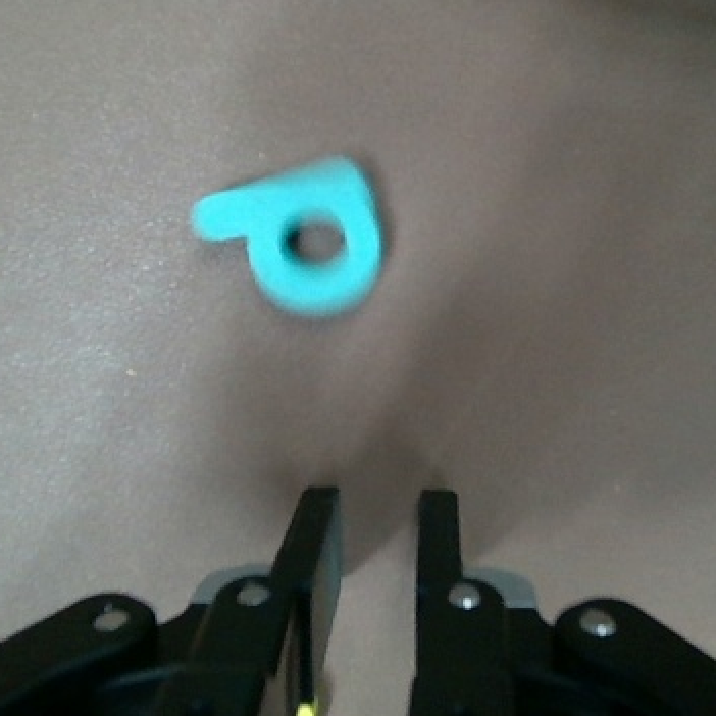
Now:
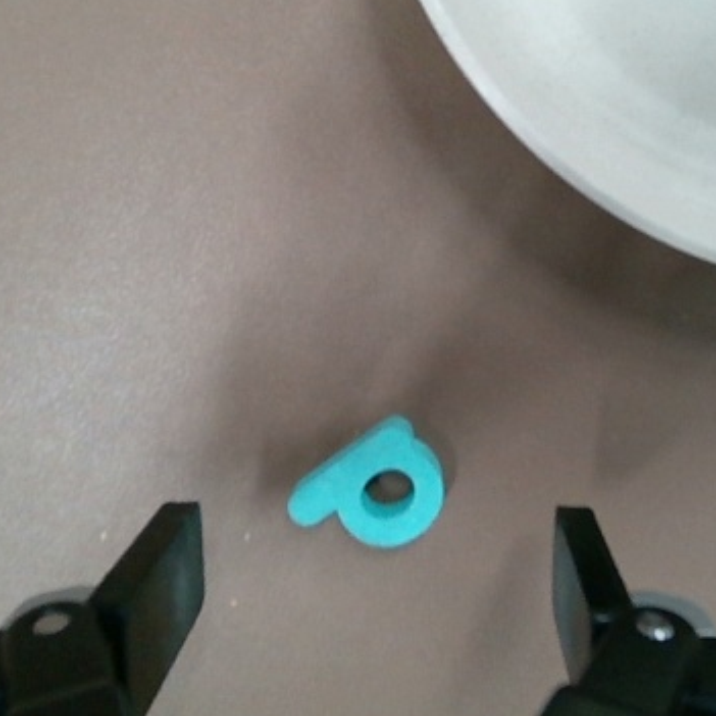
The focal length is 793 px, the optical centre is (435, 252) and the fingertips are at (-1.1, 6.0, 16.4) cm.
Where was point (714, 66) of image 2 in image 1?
out of view
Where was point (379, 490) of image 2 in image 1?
[304, 245]
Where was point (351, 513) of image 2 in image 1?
[264, 251]
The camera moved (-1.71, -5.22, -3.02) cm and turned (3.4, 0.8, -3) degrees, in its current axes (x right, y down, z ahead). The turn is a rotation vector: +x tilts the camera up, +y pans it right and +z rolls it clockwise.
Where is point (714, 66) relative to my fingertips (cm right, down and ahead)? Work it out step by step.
Same point in image 1: out of view, so can't triangulate
Depth ≈ 16.8 cm
Right of the camera = (x − centre x) × depth / focal length = (714 − 435) × 16.8 / 793 = 5.9 cm
Down from the camera = (y − centre y) × depth / focal length = (66 − 252) × 16.8 / 793 = -3.9 cm
From the fingertips = (right, down, depth) − fingertips = (5.9, -3.9, 16.8) − (-1.1, 6.0, 16.4) = (7.0, -9.9, 0.4) cm
Would closing now pinch that exact spot? no
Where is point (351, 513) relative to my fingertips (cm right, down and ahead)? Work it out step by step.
Same point in image 1: (264, 251)
Lens distortion: small
With the camera's turn undone = (264, 251) rotated by (-3.4, -0.8, 3) degrees = (251, 289)
Disparity in y = 289 − 513 = -224 px
Pixels from centre = 289 − 252 = 37 px
Depth = (focal length × move down − pixels from centre × move ahead) / disparity = (793 × (-5.22) − 37 × (-3.02)) / (-224) = (-4139.46 − (-111.74)) / (-224) = -4027.72 / (-224) = 18.0 cm
Right of the camera = (x − centre x) × depth / focal length = (351 − 435) × 18.0 / 793 = -1.9 cm
Down from the camera = (y − centre y) × depth / focal length = (513 − 252) × 18.0 / 793 = 5.9 cm
From the fingertips = (right, down, depth) − fingertips = (-1.9, 5.9, 18.0) − (-1.1, 6.0, 16.4) = (-0.8, -0.1, 1.6) cm
Would closing now pinch that exact spot? no
